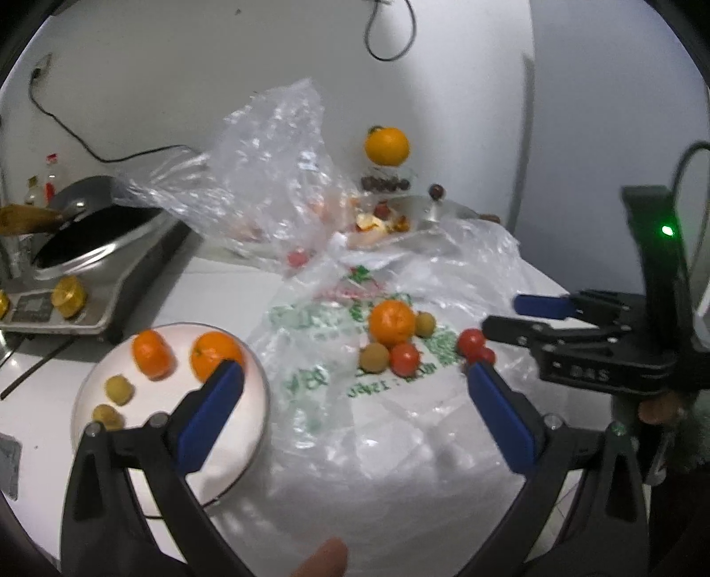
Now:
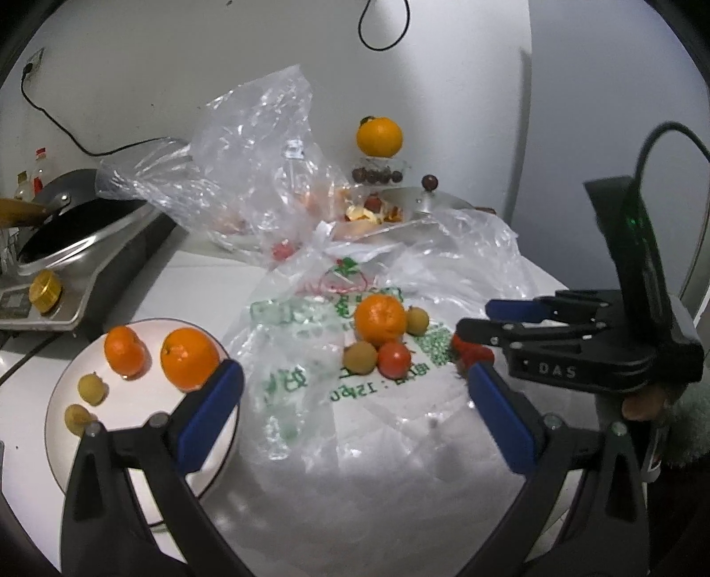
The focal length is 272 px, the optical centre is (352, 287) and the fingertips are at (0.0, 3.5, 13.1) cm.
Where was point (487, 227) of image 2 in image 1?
[490, 235]
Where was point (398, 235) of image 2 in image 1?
[407, 244]
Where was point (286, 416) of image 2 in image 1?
[309, 410]
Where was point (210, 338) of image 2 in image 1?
[237, 341]
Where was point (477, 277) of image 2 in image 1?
[481, 282]
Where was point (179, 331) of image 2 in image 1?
[209, 335]
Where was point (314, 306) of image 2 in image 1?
[330, 311]
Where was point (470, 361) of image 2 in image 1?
[471, 362]
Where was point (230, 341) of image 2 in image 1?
[253, 344]
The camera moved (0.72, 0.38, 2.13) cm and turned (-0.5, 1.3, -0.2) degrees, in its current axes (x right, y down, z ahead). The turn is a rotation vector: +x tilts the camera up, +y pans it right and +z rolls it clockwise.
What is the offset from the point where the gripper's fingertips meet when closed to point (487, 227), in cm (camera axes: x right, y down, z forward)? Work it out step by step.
In image 1: (490, 235)
Lens distortion: too large to triangulate
Depth by eye ≈ 27.2 cm
Right of the camera ≈ 15.0 cm
Down from the camera ≈ -6.7 cm
From the fingertips = (right, down, depth) - fingertips = (15.0, -6.7, 27.2) - (0.0, 3.5, 13.1) = (15.0, -10.2, 14.1) cm
Between the fingers? no
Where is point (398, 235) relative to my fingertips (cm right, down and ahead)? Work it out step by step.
In image 1: (407, 244)
Lens distortion: small
Corrected for the turn = (407, 244) rotated by (0.5, -1.3, 0.2) degrees = (401, 242)
Shift in y = 242 - 235 = 7 px, too small to triangulate
Depth by eye ≈ 27.7 cm
Right of the camera ≈ 4.8 cm
Down from the camera ≈ -5.4 cm
From the fingertips = (right, down, depth) - fingertips = (4.8, -5.4, 27.7) - (0.0, 3.5, 13.1) = (4.8, -8.9, 14.6) cm
Between the fingers? no
